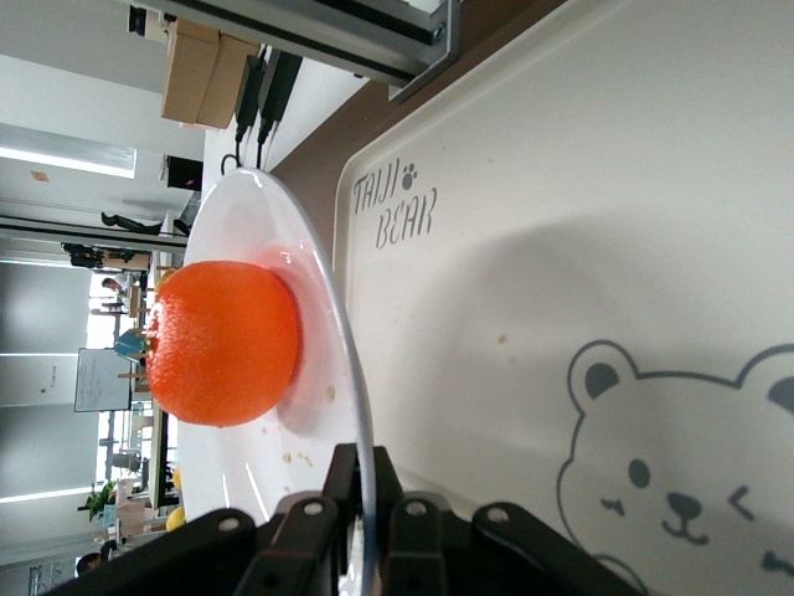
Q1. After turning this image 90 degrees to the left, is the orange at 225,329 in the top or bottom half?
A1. bottom

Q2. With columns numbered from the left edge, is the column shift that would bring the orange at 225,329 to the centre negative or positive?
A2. positive

